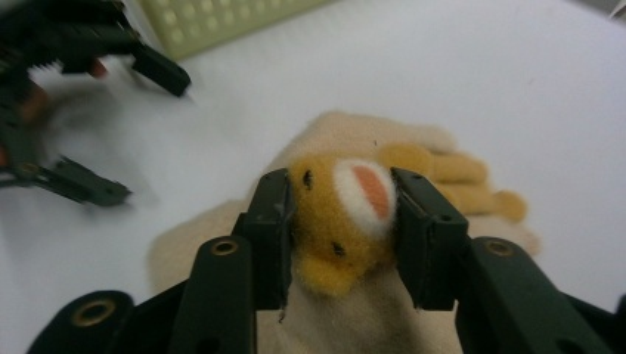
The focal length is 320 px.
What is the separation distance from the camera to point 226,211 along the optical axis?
190mm

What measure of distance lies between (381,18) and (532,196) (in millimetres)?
197

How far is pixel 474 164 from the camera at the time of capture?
19.2cm

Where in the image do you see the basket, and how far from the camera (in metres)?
(222, 22), 0.267 metres

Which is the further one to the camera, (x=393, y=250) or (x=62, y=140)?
(x=62, y=140)

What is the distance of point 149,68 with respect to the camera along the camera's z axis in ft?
0.750

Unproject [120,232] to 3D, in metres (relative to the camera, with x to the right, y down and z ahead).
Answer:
(-0.113, 0.033, 0.187)

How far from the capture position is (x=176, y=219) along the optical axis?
191 millimetres

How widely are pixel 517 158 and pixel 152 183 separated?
9.28 inches

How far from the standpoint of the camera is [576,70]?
251 mm

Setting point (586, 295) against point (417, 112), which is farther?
point (417, 112)

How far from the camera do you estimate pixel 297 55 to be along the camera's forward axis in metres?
0.266

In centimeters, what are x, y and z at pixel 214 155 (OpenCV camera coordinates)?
(-6.5, -1.4, 21.4)

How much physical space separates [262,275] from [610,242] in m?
0.203

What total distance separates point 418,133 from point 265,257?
0.531 ft

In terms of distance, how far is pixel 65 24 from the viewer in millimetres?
187

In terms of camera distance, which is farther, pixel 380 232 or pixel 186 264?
pixel 186 264

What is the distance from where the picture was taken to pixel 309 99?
0.239m
